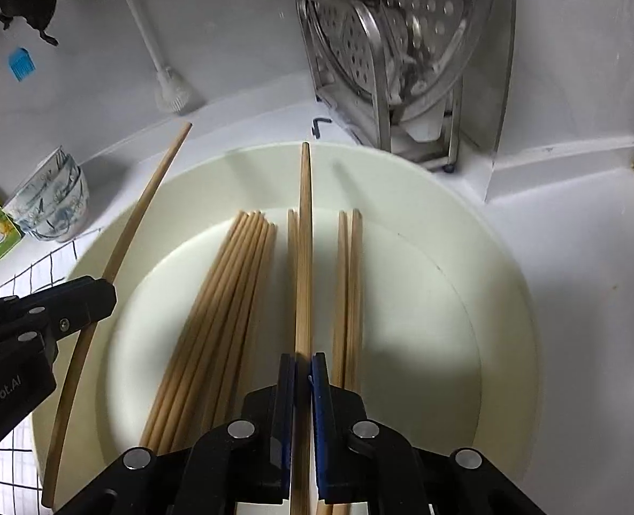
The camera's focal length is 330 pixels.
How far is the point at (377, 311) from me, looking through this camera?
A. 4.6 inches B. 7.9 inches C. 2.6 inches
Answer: B
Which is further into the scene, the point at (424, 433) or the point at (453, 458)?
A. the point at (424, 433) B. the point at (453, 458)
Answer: A
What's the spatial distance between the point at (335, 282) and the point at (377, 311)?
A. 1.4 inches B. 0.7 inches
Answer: A
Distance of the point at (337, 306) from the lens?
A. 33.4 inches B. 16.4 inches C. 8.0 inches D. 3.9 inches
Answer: C
